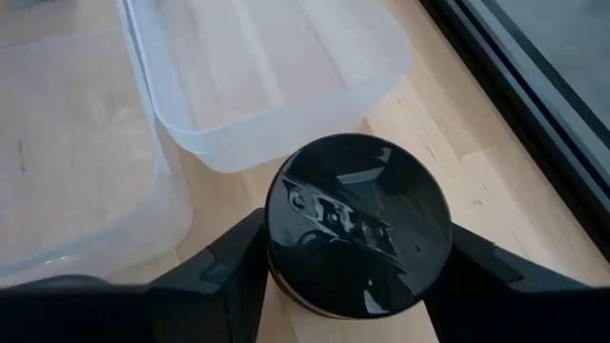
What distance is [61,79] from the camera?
0.701ft

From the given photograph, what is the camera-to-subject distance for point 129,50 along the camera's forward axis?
228mm

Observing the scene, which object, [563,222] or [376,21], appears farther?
[376,21]

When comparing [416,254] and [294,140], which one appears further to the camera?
[294,140]

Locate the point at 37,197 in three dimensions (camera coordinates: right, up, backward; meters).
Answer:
(-0.156, -0.015, -0.181)

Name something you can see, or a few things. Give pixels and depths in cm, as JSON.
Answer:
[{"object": "cap", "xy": [285, 286], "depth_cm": 7.4}, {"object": "dark-capped spice jar", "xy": [357, 238], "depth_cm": 7.3}]

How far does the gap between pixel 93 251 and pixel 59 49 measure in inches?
6.13

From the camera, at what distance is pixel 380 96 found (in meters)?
0.227

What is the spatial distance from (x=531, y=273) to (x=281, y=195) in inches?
2.18

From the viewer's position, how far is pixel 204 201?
0.188 metres

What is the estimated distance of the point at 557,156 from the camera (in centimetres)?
20.6

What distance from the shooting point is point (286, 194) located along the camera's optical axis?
77 millimetres

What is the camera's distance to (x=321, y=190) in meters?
0.077

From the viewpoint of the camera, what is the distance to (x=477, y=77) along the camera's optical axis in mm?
241

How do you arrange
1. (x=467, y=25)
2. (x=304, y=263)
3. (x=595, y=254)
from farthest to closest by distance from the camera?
(x=467, y=25) → (x=595, y=254) → (x=304, y=263)

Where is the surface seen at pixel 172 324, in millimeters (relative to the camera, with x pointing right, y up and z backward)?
(-18, -21, -42)

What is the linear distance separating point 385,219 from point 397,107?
171mm

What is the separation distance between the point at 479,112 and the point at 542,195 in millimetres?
71
